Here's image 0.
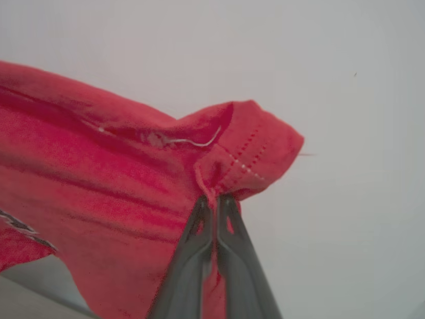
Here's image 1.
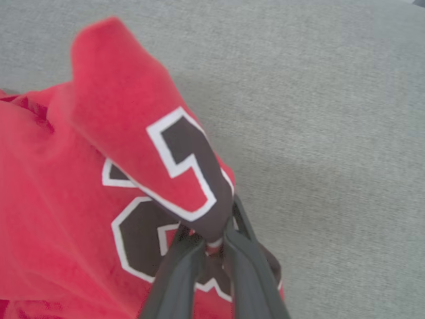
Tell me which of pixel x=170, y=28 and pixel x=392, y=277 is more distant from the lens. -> Of pixel x=170, y=28 and pixel x=392, y=277, the more remote from the camera is pixel x=170, y=28.
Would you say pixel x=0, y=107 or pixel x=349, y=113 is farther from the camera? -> Out of pixel x=0, y=107 and pixel x=349, y=113, the one further from the camera is pixel x=349, y=113.
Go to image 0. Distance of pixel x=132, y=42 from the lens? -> The distance between the lens and pixel x=132, y=42 is 35.0 cm.
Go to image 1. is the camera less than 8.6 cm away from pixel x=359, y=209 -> No
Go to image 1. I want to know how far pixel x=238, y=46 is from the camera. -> The range from the camera to pixel x=238, y=46 is 22.6 cm.
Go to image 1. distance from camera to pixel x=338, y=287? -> Relative to the camera, pixel x=338, y=287 sits at a depth of 18.9 cm.
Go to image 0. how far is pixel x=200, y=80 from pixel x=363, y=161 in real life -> Measured in 3D, the distance from pixel x=363, y=161 to pixel x=200, y=80 is 24.3 cm.
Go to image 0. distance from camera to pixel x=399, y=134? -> The z-distance from the camera to pixel x=399, y=134 is 35.1 cm.
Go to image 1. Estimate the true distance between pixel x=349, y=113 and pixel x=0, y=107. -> The 3D distance between pixel x=349, y=113 and pixel x=0, y=107 comes to 25.7 cm.
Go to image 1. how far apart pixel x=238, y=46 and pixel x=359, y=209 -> The actual distance between pixel x=238, y=46 and pixel x=359, y=209 is close to 16.7 cm.
